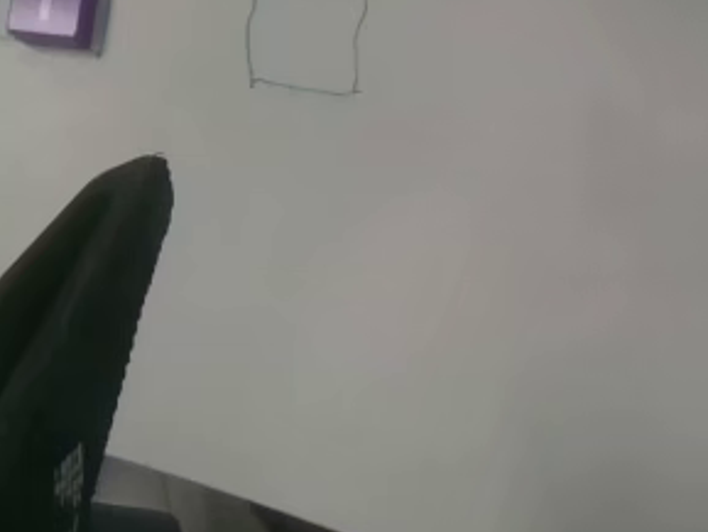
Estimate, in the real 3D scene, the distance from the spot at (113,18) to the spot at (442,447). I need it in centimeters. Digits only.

23.0

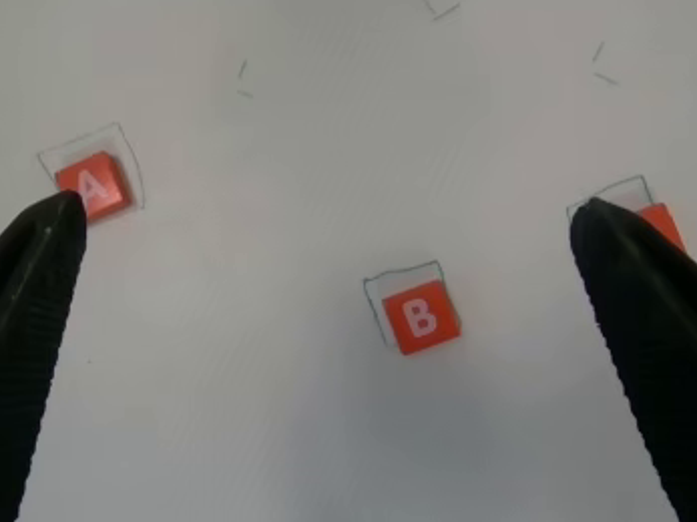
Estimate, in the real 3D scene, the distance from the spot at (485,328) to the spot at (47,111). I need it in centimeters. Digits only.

26.0

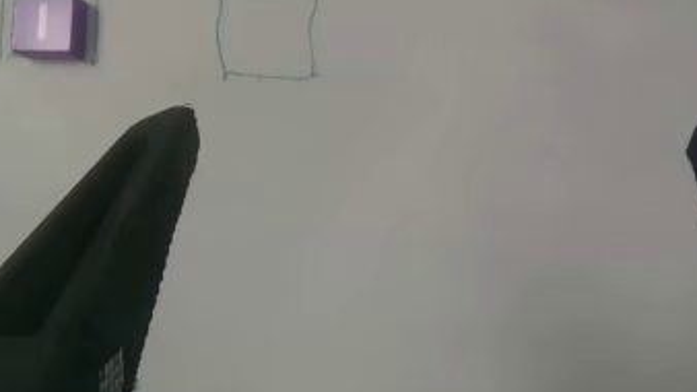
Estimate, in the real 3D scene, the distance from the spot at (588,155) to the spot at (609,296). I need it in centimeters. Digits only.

7.0

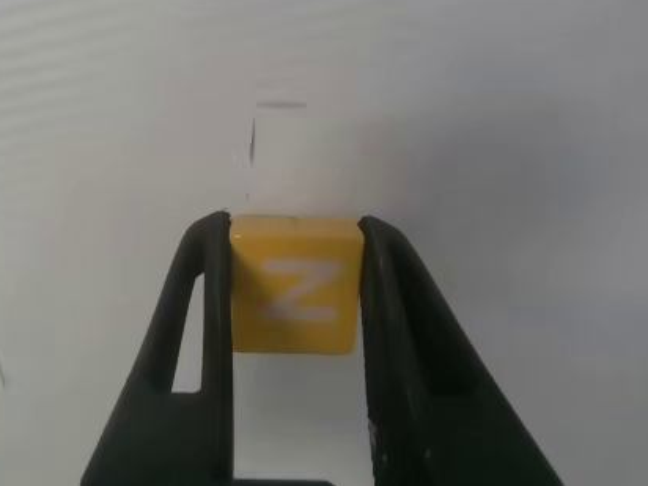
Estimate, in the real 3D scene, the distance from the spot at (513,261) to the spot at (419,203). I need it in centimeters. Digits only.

3.6

